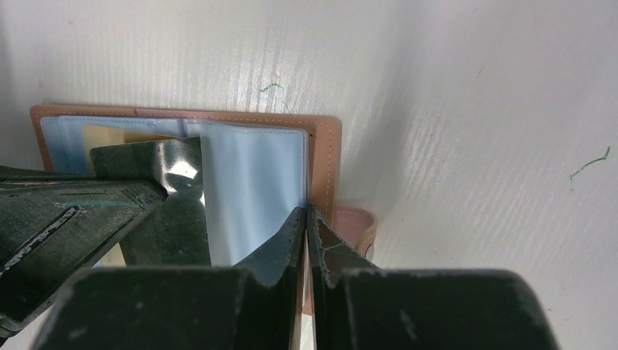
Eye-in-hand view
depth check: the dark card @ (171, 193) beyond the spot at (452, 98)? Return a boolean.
True
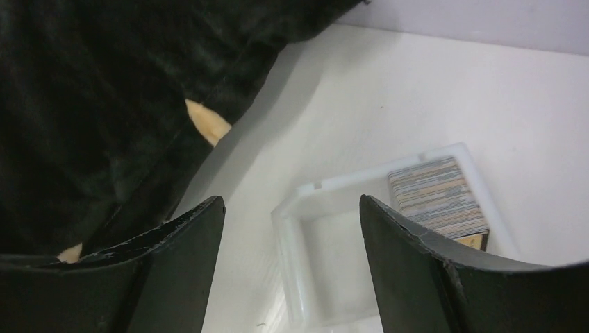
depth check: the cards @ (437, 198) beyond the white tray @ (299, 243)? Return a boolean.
False
